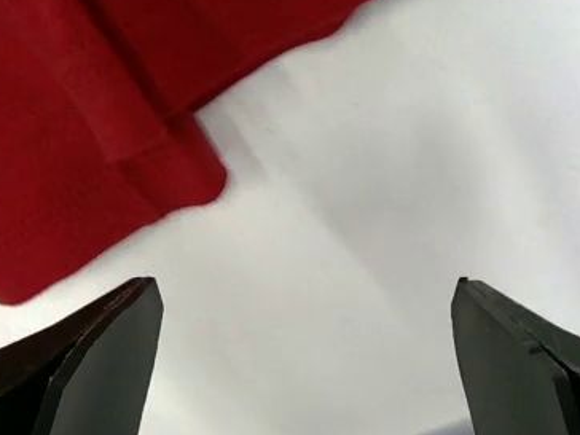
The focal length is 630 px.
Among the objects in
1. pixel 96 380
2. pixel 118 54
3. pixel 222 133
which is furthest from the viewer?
pixel 222 133

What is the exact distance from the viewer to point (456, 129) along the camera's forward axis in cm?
18.9

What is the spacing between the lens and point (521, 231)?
213 millimetres

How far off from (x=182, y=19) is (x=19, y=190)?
0.077 meters

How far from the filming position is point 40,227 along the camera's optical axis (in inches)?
7.94

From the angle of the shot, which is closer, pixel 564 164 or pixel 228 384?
pixel 564 164

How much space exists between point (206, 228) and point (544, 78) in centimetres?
11.6

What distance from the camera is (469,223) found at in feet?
0.693

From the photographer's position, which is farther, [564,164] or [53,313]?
[53,313]

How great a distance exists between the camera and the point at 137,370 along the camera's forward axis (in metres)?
0.131

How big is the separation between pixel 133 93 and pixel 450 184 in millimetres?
102

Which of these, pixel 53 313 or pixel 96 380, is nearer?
pixel 96 380

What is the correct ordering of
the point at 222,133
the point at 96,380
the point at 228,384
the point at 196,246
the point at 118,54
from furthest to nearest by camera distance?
the point at 228,384 > the point at 196,246 > the point at 222,133 > the point at 118,54 > the point at 96,380

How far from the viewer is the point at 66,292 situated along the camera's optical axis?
9.09 inches

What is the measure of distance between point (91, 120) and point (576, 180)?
0.496 feet

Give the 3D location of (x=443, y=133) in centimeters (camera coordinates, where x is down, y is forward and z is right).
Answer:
(-2.6, 19.0, 4.7)

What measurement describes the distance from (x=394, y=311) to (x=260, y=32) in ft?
0.392

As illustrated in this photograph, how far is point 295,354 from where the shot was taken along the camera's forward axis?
251mm

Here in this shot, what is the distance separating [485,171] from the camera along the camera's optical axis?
199 mm

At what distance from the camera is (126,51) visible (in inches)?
6.55

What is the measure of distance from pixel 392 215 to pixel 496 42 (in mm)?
65

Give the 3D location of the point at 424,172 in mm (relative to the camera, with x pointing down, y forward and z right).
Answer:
(-14, 199, 43)

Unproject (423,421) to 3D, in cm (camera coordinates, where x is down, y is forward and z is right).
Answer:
(9.0, 27.8, 5.9)
